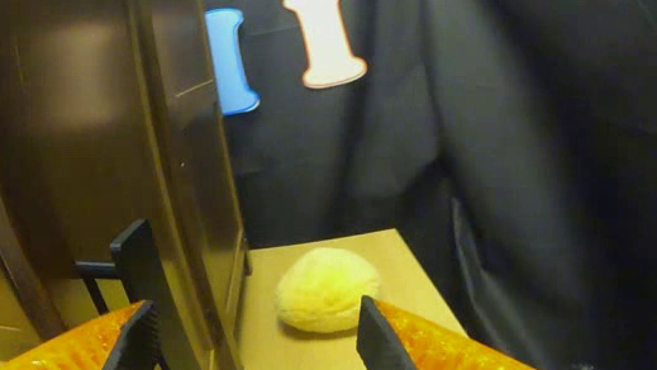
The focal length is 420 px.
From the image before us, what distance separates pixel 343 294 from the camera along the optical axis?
1.979 ft

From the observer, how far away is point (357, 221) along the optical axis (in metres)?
1.163

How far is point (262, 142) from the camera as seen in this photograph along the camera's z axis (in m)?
1.080

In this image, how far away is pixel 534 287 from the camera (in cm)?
86.9

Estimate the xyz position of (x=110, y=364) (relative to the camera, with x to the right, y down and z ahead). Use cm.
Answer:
(-5.8, 6.1, 9.5)

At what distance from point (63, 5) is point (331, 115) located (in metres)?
0.923

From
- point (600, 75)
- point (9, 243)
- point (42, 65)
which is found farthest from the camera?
point (600, 75)

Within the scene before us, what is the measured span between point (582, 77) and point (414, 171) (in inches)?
22.01

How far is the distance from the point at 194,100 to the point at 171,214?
0.190 m

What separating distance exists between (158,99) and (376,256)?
646 millimetres

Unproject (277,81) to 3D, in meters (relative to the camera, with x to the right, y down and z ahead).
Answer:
(-0.130, -0.307, 1.037)

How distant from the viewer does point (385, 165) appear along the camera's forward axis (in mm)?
1106

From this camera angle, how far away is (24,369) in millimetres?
80

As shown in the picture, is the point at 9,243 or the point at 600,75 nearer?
the point at 9,243

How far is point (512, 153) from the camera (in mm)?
864

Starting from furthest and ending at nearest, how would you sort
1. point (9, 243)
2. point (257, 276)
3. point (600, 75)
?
1. point (257, 276)
2. point (600, 75)
3. point (9, 243)

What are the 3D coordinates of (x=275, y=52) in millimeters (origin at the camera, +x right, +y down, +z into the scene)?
(-134, -393, 1015)

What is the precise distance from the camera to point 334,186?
44.54 inches

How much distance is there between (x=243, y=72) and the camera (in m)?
1.020

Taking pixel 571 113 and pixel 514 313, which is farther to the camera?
pixel 514 313

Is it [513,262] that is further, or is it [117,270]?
[513,262]

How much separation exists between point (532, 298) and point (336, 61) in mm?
849

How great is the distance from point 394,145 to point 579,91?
0.542 meters
